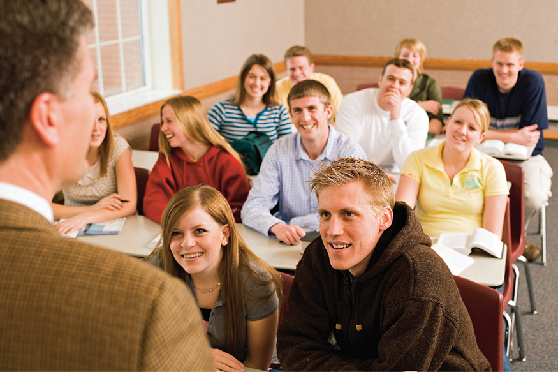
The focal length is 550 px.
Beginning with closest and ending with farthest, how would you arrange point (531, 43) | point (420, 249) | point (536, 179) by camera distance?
point (420, 249)
point (536, 179)
point (531, 43)

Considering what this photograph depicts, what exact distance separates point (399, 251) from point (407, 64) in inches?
95.3

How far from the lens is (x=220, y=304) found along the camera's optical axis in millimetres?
1870

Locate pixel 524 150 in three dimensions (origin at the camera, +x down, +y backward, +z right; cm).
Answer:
(-24, -377, 169)

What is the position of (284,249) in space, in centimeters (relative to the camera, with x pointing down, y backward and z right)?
(29, -248, 2)

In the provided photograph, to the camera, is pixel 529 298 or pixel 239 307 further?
pixel 529 298

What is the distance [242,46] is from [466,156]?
375cm

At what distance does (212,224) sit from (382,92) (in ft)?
7.08

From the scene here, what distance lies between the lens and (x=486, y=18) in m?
6.68

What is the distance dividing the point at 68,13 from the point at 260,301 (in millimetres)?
1423

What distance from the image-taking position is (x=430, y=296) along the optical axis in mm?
1486

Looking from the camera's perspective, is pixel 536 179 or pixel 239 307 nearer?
pixel 239 307

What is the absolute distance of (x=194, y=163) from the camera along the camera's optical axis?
311cm

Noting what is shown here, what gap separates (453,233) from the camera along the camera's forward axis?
2564 mm

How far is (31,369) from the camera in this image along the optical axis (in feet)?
1.92

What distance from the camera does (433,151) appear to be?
2807 mm

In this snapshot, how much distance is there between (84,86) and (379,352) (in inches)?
47.1

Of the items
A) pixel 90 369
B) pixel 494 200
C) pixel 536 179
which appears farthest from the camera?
pixel 536 179

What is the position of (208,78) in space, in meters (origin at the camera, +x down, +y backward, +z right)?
(-1.07, -5.44, -0.70)

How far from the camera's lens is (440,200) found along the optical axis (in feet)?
8.98

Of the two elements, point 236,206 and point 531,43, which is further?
point 531,43

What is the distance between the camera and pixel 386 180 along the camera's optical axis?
5.55 feet

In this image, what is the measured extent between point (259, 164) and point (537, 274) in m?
2.02
